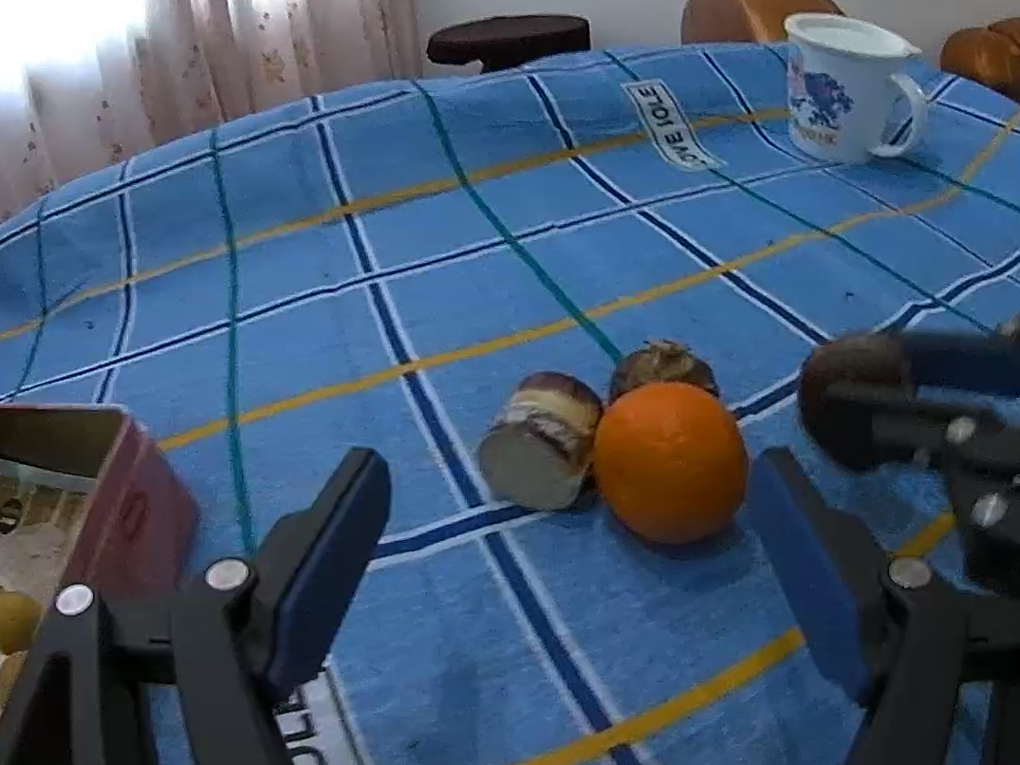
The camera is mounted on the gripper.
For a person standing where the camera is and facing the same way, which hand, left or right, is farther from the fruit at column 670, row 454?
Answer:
left
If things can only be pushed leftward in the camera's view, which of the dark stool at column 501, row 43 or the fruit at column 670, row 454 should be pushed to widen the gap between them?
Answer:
the dark stool
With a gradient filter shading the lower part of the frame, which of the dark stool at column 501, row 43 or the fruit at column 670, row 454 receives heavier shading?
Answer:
the fruit
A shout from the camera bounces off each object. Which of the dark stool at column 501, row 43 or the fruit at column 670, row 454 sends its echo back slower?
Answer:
the dark stool
